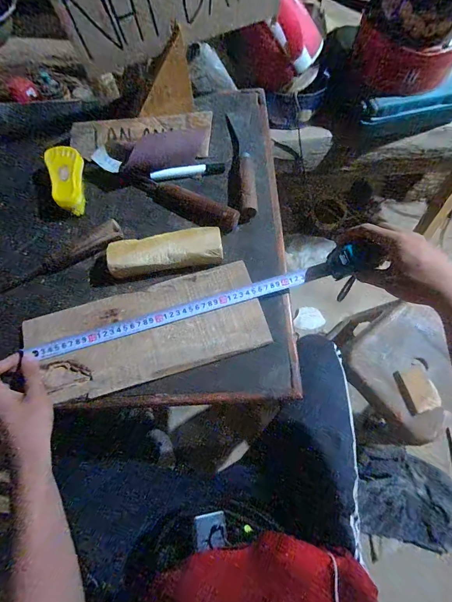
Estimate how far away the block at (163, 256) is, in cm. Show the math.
Edges: (106, 261), (221, 244)
Actual size parallel to the image plane ≈ 18.3 cm
Size in the image = √((221 - 106)² + (261 - 244)²) = 116 px
Focal length ≈ 300 px
Distance from the camera = focal length × actual size / size in the image = 300 × 18.3 / 116 = 47.3 cm
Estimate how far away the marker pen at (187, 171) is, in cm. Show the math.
Edges: (149, 176), (225, 167)
Actual size parallel to the image plane ≈ 14.2 cm
Size in the image = √((225 - 149)² + (176 - 167)²) = 77 px
Distance from the camera = focal length × actual size / size in the image = 300 × 14.2 / 77 = 55.3 cm
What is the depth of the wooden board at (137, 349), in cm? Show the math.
Edges: (42, 365), (258, 303)
Actual size parallel to the image plane ≈ 33.1 cm
Size in the image = √((258 - 42)² + (365 - 303)²) = 225 px
Distance from the camera = focal length × actual size / size in the image = 300 × 33.1 / 225 = 44.1 cm
